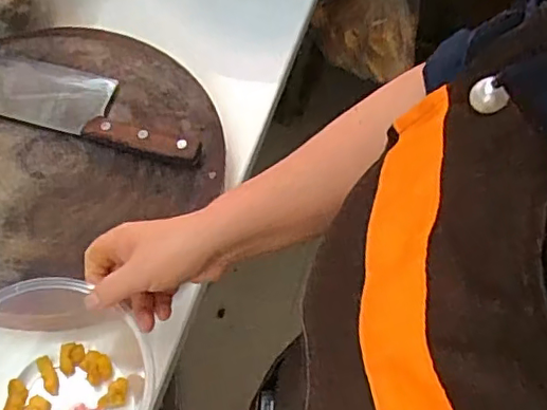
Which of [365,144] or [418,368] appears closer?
[418,368]

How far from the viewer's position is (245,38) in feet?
3.197

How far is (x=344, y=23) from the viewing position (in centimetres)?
119.6

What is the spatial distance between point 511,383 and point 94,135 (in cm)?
51.3

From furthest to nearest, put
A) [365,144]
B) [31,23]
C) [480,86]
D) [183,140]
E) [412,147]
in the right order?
[31,23] → [183,140] → [365,144] → [412,147] → [480,86]

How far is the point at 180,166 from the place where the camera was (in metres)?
0.617

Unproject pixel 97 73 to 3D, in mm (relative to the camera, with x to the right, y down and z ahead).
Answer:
(-205, -152, 680)

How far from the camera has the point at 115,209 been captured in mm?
597

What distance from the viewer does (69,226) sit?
0.575m

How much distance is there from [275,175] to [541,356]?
28.9 centimetres

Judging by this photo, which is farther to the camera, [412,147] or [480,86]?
[412,147]

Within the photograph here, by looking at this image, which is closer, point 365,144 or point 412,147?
point 412,147

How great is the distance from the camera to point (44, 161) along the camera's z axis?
61.2 centimetres

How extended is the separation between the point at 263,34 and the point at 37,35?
0.374m

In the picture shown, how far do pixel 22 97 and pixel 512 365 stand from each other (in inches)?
23.66

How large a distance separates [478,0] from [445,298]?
45.63 inches

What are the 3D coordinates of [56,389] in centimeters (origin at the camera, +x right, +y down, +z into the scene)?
(-20.1, 17.1, 51.0)

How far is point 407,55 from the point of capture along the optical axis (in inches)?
50.67

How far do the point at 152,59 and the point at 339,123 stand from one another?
325 mm

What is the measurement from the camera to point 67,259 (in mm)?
560

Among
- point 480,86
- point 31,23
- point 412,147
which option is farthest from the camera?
point 31,23

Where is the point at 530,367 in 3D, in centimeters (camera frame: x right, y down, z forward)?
(7.8, 5.1, 19.7)

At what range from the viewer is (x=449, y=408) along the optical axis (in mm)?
212
